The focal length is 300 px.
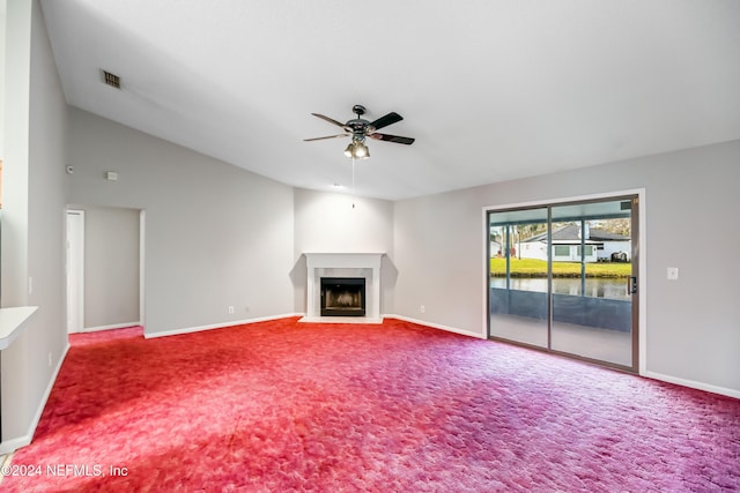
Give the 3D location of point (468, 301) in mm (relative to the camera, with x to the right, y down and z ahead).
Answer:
(1664, 934, 5027)

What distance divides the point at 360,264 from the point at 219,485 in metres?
4.60

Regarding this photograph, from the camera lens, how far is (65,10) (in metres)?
2.52

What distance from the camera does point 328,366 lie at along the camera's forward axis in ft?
11.9

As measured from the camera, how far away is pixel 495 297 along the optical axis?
687 cm

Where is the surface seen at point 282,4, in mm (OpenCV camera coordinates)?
(-579, -1610, 1980)

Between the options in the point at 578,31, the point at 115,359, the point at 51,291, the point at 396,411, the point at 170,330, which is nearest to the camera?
the point at 578,31

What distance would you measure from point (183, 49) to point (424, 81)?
85.0 inches

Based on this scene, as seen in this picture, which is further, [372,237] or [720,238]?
[372,237]

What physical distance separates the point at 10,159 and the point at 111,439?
2.17 m

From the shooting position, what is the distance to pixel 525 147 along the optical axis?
343cm

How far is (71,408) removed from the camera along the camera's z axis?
8.74 feet

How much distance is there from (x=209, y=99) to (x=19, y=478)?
351 cm

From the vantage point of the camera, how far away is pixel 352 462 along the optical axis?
77.5 inches

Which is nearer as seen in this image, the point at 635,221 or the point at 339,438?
the point at 339,438

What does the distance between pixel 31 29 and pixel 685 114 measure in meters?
5.32

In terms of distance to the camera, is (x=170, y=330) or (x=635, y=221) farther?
(x=170, y=330)

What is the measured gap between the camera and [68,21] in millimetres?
2641

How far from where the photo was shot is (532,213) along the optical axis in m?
4.98

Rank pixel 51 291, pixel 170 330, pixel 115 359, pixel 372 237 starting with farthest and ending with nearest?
pixel 372 237 > pixel 170 330 > pixel 115 359 > pixel 51 291

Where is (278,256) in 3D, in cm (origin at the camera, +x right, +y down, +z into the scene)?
(-190, 22, 618)

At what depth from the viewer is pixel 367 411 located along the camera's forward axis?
2.61 metres

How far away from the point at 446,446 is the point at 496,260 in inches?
139
